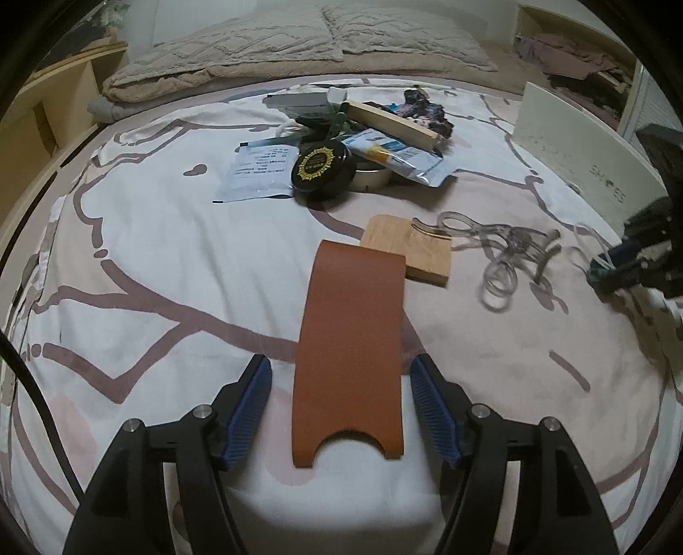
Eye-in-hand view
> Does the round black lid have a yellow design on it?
Yes, there is a yellow design on the round black lid.
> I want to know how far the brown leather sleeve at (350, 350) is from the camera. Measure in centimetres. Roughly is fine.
The brown leather sleeve at (350, 350) sits about 11 cm away.
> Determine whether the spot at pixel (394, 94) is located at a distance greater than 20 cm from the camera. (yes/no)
Yes.
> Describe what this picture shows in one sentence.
A black gripper's two fingers are on either side of a flat brown leather-like piece on a patterned bedsheet, with wooden blocks, packets, a black lid and other small items beyond it and a second gripper at the right edge.
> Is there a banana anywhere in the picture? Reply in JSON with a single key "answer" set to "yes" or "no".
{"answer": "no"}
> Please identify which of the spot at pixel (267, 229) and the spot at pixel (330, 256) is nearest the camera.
The spot at pixel (330, 256).
